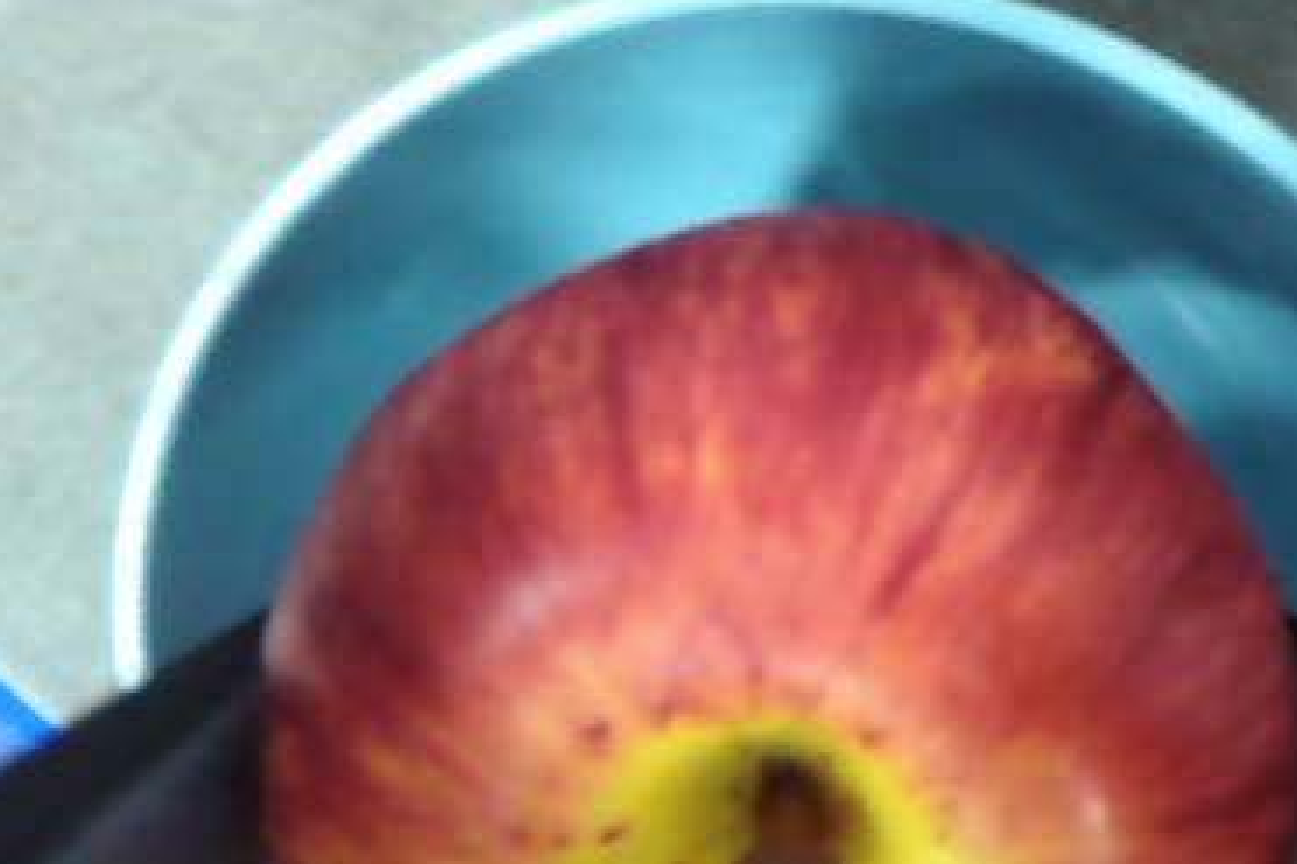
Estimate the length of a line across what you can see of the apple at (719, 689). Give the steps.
True size ≈ 6.4 cm
Edge pixels: (267, 689), (1291, 689)
Apparent size = 1291 − 267 = 1024 px
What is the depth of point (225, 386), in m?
0.14
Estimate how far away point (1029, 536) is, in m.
0.09
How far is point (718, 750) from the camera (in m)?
0.09
